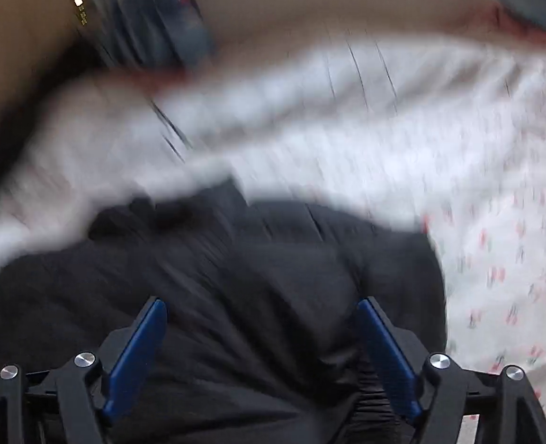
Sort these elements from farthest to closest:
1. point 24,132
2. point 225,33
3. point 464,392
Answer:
point 225,33 > point 24,132 > point 464,392

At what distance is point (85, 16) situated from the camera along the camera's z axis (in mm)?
623

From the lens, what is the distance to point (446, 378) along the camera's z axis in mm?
64

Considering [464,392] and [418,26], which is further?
[418,26]

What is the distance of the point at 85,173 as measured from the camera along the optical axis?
56.4cm

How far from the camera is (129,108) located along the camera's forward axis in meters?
0.64

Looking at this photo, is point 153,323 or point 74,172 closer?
point 153,323

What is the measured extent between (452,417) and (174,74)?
2.928ft

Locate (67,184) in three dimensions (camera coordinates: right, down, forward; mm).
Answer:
(-474, -88, 552)

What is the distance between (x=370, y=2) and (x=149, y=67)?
26.24 inches

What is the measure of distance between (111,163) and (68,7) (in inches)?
27.32

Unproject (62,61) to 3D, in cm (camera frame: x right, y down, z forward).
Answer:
(-65.7, -51.2, 64.0)

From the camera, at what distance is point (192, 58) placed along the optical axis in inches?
27.63

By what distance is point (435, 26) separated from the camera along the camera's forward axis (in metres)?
0.64

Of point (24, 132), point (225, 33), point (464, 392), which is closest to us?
point (464, 392)

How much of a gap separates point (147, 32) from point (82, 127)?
1.062 ft

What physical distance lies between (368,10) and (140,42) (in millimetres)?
656

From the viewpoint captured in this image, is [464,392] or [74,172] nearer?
[464,392]

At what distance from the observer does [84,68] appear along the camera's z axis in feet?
2.18

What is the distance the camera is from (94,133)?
60.0 centimetres

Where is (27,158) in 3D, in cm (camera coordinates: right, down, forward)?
(-62.2, -16.3, 53.9)

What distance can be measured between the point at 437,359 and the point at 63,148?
2.610 feet

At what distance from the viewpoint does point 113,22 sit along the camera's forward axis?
604 millimetres
